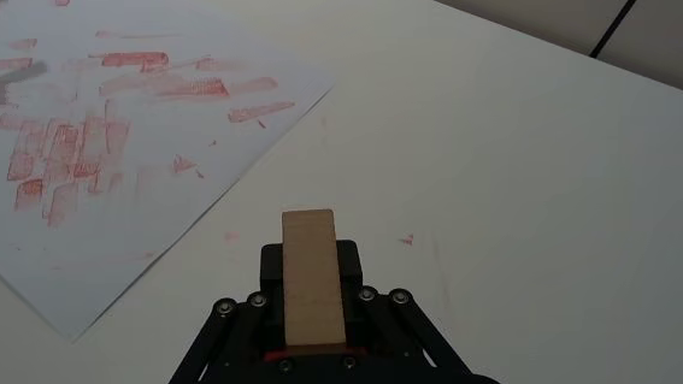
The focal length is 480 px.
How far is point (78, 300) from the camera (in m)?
0.21
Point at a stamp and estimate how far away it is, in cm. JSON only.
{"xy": [310, 277], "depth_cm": 14.3}
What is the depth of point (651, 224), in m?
0.26
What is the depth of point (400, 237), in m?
0.24
